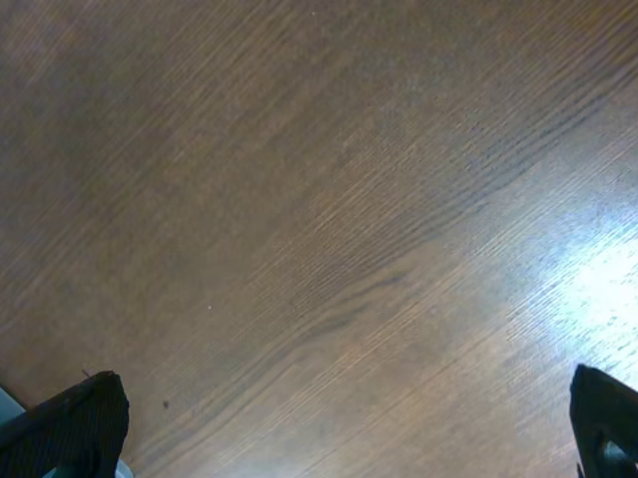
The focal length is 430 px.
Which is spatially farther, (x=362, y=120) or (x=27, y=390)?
(x=27, y=390)

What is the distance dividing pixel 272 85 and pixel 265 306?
0.16 metres

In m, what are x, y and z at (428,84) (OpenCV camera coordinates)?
(0.073, -0.103, 0.284)

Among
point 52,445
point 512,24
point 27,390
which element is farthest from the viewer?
point 27,390

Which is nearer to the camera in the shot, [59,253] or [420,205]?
[420,205]

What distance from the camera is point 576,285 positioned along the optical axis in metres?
0.30

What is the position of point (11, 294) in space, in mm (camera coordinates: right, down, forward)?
(-238, 43, 339)

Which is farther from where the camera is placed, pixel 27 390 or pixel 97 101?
pixel 27 390

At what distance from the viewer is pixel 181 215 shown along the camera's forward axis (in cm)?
31.5

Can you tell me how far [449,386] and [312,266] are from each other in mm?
137

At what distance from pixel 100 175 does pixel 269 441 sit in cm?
24.0

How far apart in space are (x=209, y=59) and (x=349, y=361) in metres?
0.24

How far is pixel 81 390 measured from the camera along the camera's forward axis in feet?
0.27

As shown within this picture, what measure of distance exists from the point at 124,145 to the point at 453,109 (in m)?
0.23

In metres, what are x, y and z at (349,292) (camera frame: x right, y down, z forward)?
(0.022, 0.039, 0.314)

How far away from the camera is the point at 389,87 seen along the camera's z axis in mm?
286

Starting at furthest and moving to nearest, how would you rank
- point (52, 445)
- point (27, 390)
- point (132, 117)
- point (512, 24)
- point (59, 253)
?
point (27, 390), point (59, 253), point (132, 117), point (512, 24), point (52, 445)

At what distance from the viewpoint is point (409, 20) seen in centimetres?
27.8

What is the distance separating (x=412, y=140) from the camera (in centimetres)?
29.1

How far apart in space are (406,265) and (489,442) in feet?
0.51

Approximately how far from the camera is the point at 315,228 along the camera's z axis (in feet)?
1.01

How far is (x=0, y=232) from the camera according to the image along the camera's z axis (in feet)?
1.08

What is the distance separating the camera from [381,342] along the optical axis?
0.32m
